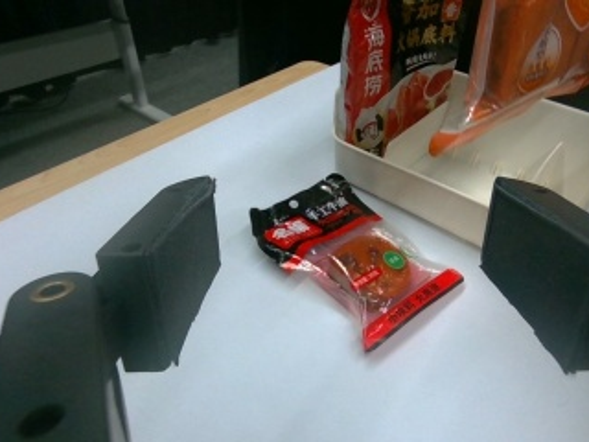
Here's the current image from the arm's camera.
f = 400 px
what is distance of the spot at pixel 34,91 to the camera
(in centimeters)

About 190.4 cm.

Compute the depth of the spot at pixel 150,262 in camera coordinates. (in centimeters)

7.3 cm, roughly.

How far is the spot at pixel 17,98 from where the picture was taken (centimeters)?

It's 188.5 cm away.

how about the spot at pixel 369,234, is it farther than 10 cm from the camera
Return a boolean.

true

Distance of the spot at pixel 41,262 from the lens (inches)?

It's 12.8 in away.

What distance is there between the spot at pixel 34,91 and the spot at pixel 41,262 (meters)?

~1.962 m

